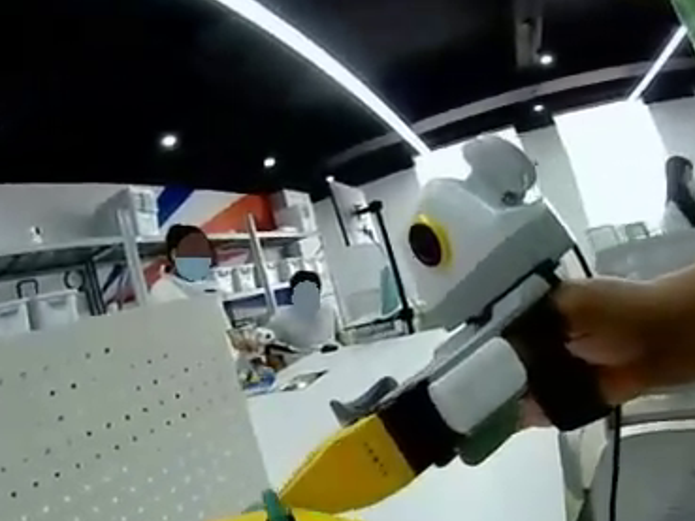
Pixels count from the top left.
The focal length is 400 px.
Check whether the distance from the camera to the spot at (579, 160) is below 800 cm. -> yes
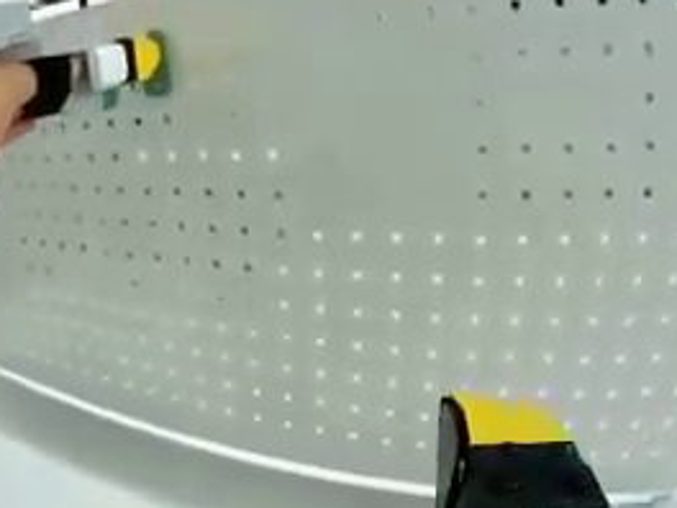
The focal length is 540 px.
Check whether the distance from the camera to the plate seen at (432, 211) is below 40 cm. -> yes
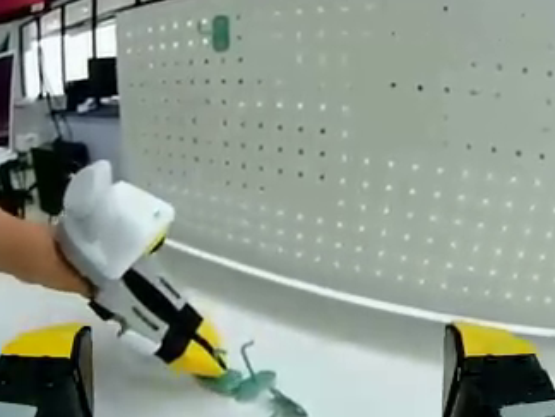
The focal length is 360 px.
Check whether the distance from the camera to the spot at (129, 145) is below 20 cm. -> no
